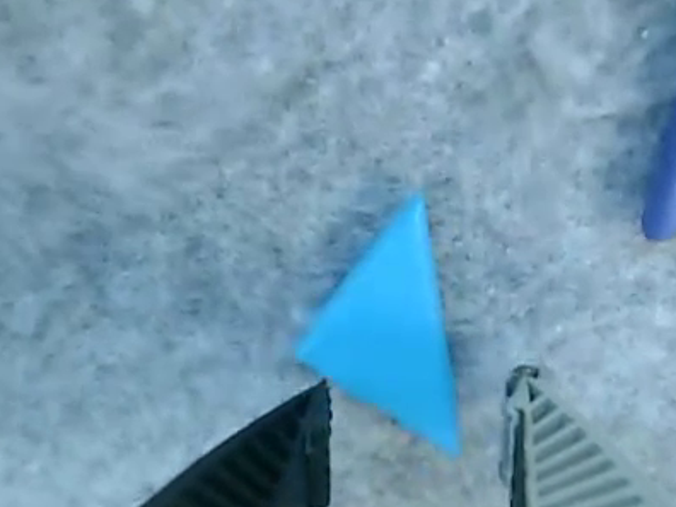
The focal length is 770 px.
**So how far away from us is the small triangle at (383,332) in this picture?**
It's roughly 124 mm from the lens.

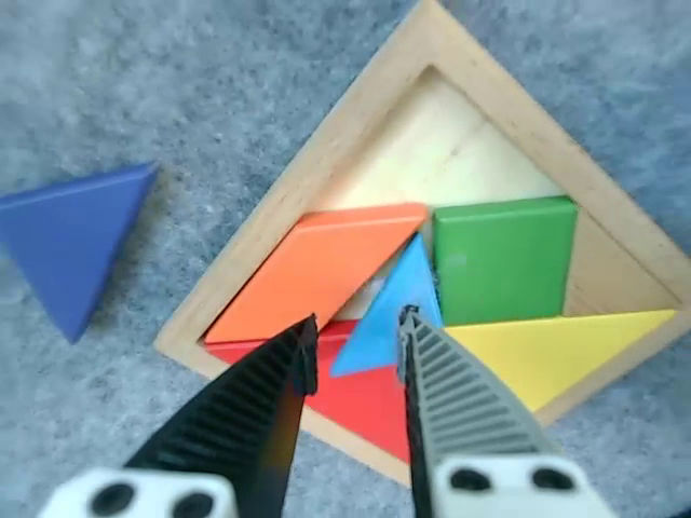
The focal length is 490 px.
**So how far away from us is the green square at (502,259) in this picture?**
It's roughly 130 mm from the lens.

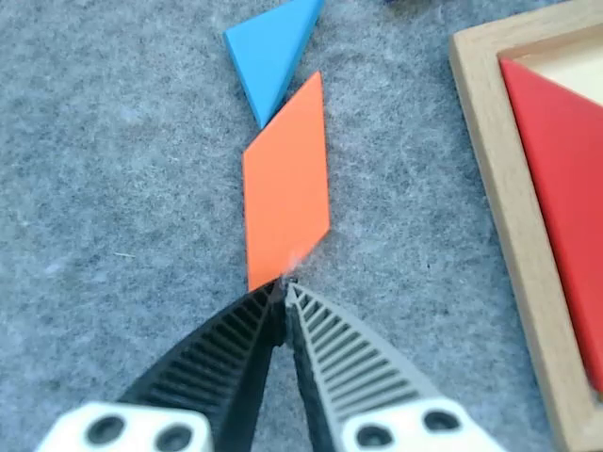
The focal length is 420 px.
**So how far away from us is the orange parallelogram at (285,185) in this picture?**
It's roughly 124 mm from the lens.

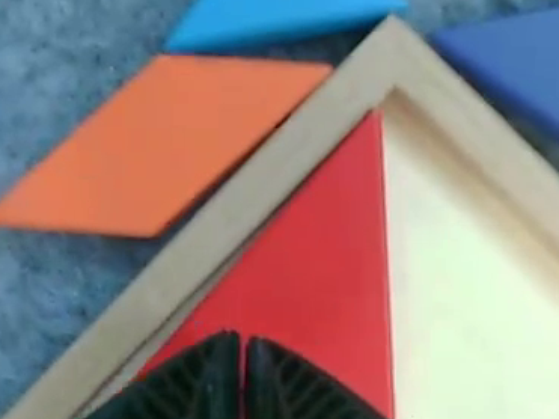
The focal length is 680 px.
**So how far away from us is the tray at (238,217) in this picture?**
It's roughly 130 mm from the lens.

